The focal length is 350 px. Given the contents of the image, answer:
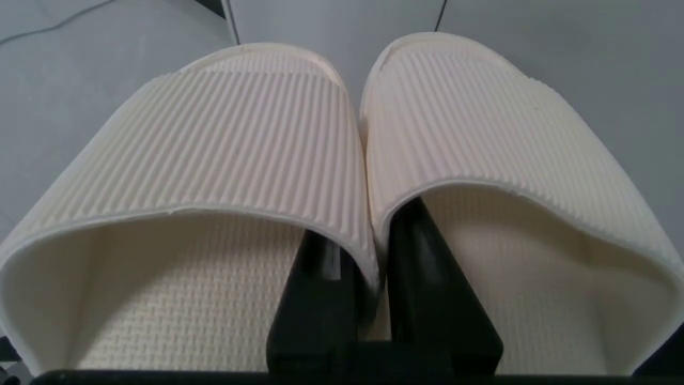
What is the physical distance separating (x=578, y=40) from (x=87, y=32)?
1.231 metres

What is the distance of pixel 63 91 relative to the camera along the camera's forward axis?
0.913 meters

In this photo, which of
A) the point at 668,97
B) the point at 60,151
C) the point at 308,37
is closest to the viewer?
the point at 668,97

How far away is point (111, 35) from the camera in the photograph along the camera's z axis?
99.2 centimetres

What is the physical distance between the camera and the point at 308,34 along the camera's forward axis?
1.340ft

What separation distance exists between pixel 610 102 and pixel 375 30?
207 millimetres

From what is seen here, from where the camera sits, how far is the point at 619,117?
24.9 cm

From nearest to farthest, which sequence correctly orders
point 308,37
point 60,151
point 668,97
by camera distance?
point 668,97, point 308,37, point 60,151

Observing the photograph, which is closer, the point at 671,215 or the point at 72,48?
the point at 671,215

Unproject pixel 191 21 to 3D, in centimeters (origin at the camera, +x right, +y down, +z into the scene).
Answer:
(-43.3, -49.2, 100.8)

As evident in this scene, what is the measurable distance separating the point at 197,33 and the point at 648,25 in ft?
3.418

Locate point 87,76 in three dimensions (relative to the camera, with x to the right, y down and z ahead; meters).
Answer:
(-0.685, -0.310, 0.933)

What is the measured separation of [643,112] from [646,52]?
0.043 metres

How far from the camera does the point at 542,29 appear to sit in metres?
0.245

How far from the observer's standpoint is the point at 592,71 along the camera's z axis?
0.792 feet

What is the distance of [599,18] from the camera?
0.724 feet

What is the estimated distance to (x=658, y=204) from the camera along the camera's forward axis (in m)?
0.272

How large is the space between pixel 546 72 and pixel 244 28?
0.390m

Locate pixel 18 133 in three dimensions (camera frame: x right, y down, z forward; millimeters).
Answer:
(-809, -145, 867)

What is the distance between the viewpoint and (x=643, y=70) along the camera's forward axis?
0.732 feet

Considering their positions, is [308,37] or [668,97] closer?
[668,97]

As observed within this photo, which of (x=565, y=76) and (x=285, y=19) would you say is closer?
(x=565, y=76)

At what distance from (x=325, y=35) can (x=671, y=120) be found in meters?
0.315
